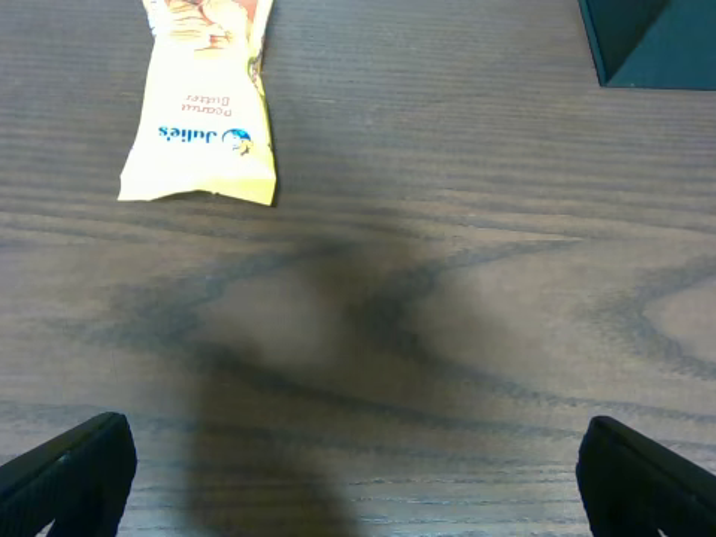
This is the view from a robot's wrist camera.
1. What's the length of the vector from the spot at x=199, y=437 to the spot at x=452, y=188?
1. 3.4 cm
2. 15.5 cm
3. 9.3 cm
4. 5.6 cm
2.
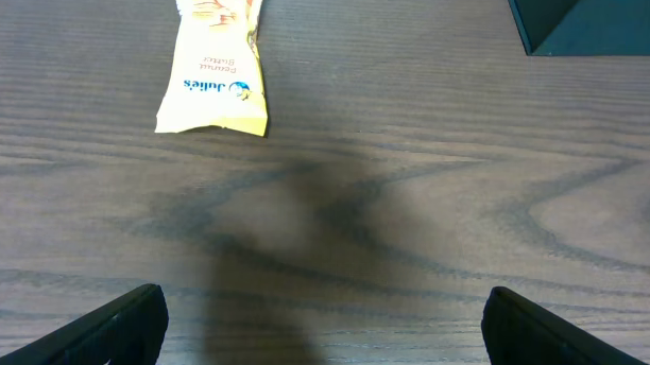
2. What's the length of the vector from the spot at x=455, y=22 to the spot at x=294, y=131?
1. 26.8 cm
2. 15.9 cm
2.
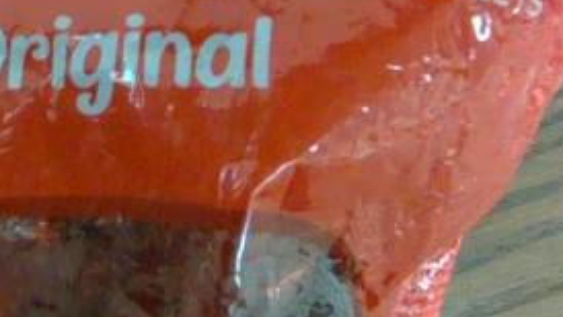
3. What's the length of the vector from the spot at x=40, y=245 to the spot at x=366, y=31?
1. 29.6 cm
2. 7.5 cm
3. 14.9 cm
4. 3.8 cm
4.
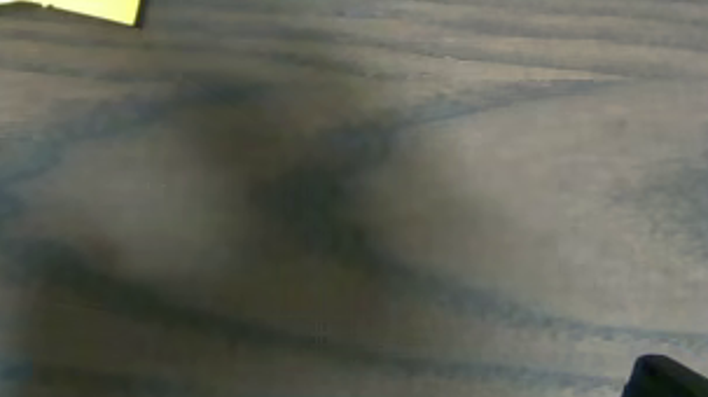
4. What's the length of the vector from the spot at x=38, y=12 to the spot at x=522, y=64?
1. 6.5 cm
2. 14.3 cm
2.
